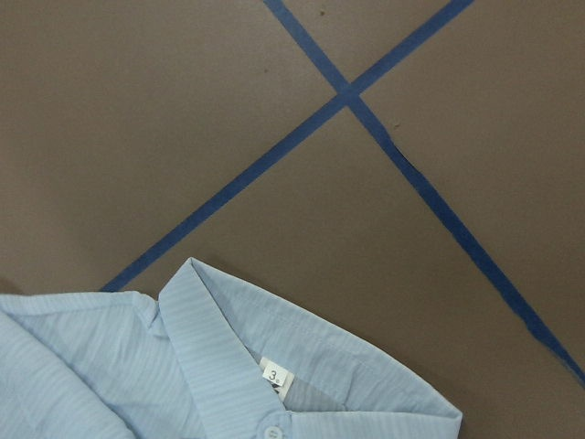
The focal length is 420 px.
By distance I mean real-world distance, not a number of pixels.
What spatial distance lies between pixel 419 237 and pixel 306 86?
12.8 centimetres

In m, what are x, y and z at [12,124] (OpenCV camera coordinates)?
(-0.232, -0.077, 0.347)

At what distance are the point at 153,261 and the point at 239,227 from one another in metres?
0.070

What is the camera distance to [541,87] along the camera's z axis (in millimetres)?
262

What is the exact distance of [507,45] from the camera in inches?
10.54

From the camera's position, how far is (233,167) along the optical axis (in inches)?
11.88

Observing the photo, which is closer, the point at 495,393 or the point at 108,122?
the point at 495,393

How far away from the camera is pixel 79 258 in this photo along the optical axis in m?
0.322

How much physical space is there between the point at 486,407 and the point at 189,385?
0.186m

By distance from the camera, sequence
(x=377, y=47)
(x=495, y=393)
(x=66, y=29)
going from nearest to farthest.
(x=495, y=393) < (x=377, y=47) < (x=66, y=29)

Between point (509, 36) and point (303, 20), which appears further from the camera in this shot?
point (303, 20)

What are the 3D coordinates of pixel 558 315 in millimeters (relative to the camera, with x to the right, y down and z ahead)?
(158, 58, 252)

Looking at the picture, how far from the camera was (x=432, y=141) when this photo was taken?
0.899 ft

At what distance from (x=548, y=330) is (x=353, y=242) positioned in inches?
5.01

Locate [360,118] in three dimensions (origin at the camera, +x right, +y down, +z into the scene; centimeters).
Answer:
(4.5, -6.7, 28.5)

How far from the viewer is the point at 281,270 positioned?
29.0cm

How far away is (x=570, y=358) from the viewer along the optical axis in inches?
9.80

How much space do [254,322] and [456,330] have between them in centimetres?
12.8

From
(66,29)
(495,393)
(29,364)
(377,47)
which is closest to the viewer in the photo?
(495,393)

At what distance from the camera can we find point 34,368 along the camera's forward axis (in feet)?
1.001

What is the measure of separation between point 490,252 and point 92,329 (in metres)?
0.276

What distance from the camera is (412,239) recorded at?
0.895 feet
